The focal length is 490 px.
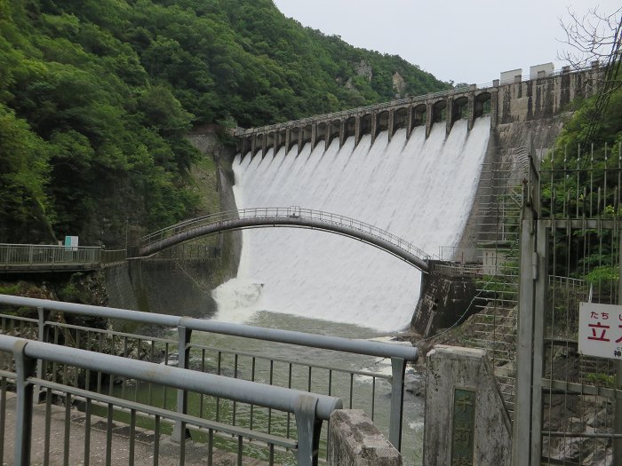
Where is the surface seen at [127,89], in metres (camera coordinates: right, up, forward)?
(-10.58, 8.30, 28.50)

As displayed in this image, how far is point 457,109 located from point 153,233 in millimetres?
17283

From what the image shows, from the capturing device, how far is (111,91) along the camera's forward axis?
25.3 metres

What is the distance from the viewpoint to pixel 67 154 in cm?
1902

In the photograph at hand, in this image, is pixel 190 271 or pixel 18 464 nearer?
pixel 18 464

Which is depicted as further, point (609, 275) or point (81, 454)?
point (609, 275)

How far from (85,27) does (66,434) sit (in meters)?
32.2

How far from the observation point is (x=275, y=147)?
36.1 metres

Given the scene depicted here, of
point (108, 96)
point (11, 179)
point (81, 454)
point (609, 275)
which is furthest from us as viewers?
point (108, 96)

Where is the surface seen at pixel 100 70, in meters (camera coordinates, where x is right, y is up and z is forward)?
(-10.96, 8.48, 25.77)

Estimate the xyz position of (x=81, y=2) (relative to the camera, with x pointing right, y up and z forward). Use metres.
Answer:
(-14.93, 15.02, 32.12)

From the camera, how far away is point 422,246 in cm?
2314

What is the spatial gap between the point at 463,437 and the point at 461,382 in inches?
14.9

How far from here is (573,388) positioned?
369 centimetres

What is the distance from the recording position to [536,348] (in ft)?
12.3

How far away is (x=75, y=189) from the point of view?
2066 cm

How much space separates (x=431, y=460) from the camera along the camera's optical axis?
353 cm

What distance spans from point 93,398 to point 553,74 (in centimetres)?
2570

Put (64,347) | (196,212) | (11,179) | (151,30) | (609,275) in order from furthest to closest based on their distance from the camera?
(151,30) > (196,212) > (11,179) > (609,275) > (64,347)

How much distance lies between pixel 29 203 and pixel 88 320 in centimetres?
424

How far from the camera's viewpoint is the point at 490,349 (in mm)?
11133

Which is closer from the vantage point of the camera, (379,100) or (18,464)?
(18,464)

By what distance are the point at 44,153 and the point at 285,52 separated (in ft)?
125
